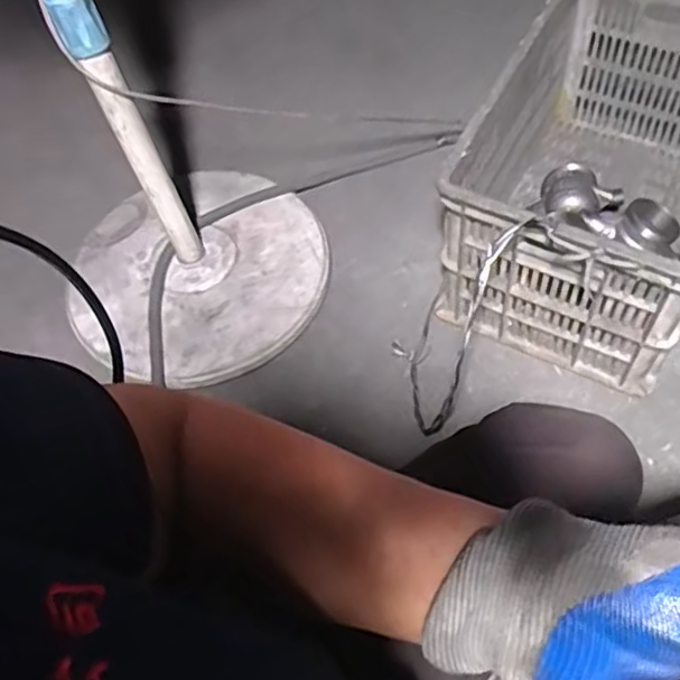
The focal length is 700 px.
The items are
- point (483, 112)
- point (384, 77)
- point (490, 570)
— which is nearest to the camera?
point (490, 570)

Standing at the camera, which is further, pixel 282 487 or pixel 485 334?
pixel 485 334

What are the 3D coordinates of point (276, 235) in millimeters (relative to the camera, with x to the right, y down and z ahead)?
(-93, -152, 1045)

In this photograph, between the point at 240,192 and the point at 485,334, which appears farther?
the point at 240,192

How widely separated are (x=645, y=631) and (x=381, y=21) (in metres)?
1.369

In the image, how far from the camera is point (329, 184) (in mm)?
1132

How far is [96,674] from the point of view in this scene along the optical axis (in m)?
0.163

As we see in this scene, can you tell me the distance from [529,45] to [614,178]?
0.303 metres

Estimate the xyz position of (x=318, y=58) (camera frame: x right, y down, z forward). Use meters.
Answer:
(-0.040, -0.542, 1.381)

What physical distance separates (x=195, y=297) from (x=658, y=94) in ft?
2.390

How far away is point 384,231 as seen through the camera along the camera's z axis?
1.067 meters

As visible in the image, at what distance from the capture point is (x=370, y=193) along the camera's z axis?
1.114 metres

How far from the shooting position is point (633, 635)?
20.9cm

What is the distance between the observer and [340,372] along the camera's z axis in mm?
959

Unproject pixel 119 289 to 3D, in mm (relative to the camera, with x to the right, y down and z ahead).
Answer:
(-310, -70, 1019)

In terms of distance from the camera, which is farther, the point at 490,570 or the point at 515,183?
the point at 515,183

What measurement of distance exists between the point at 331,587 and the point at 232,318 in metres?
0.736

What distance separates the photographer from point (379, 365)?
95.5 cm

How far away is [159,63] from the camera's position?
4.074 ft

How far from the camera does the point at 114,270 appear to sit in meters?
1.035

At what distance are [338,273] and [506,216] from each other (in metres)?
0.347

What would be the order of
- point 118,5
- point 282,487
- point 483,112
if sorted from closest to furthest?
point 282,487 → point 483,112 → point 118,5

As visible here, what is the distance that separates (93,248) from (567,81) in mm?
748
